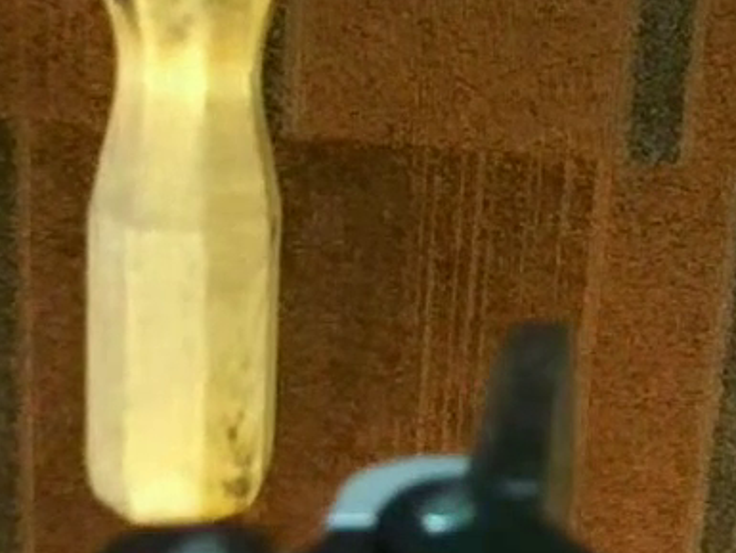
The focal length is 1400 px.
| viewer distance to pixel (725,287) | 1192 mm |
| viewer distance to pixel (723,23) | 1118 mm |
| camera-nearest of pixel (492,519) and pixel (700,102) | pixel (492,519) |
| proximity winner pixel (60,106) vs pixel (150,263) | pixel (150,263) |
| depth reading for pixel (692,402) | 1228 mm |
| distance from pixel (692,402) to pixel (492,519) | 1149 mm |
